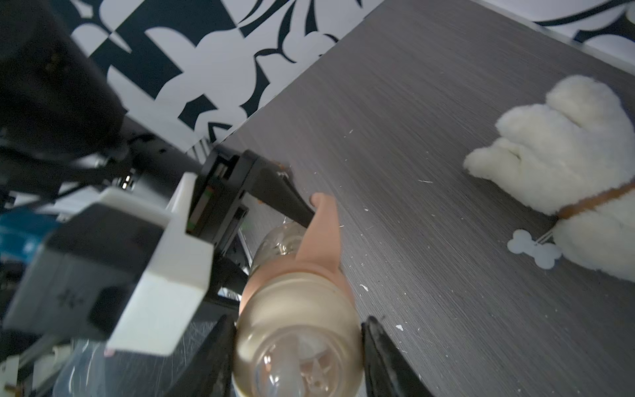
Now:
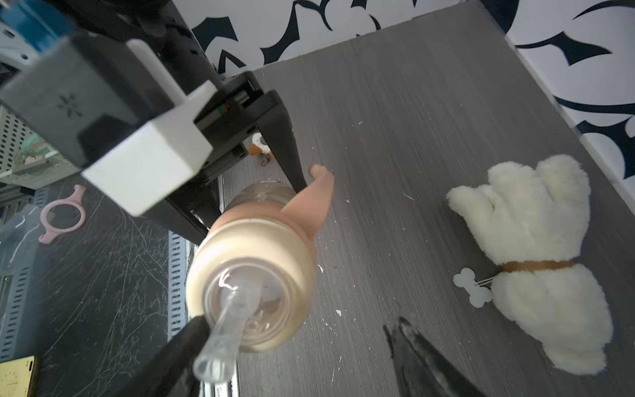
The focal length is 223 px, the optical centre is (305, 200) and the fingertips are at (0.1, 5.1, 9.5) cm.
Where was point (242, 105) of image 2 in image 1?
[224, 177]
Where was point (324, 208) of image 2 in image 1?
[336, 235]
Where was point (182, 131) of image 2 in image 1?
[179, 255]
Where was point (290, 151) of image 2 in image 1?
[284, 197]
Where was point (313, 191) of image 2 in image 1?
[319, 222]
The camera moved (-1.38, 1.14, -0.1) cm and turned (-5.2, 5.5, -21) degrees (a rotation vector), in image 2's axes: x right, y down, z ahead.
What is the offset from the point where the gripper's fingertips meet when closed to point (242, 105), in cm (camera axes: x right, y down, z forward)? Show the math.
Match in image 1: (224, 177)
Lens distortion: small, but non-square pixels can throw off triangulation
Depth ≈ 14.9 cm
Right of the camera ≈ -4.2 cm
Down from the camera ≈ -6.0 cm
From the fingertips = (right, down, depth) − fingertips = (-4.2, -6.0, 14.9) − (0.1, 5.1, 9.5) = (-4.3, -11.1, 5.4) cm
If I closed now, would that point be between the fingertips? no
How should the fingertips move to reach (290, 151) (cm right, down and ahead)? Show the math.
Match in image 1: (284, 197)
Lens distortion: small
Without the rotation = (284, 197) rotated by (5.2, -5.5, 21) degrees = (269, 166)
Parallax in x = 269 − 290 = -21 px
Pixels from centre = 269 − 305 = -36 px
Depth = (focal length × move right − pixels from centre × move ahead) ÷ parallax = (223 × (-1.38) − (-36) × (-0.1)) ÷ (-21) = (-307.74 − 3.6) ÷ (-21) = -311.34 ÷ (-21) = 14.8 cm
Right of the camera ≈ -1.1 cm
Down from the camera ≈ -3.0 cm
From the fingertips = (right, down, depth) − fingertips = (-1.1, -3.0, 14.8) − (0.1, 5.1, 9.5) = (-1.2, -8.1, 5.3) cm
If I closed now, would that point be between the fingertips? no
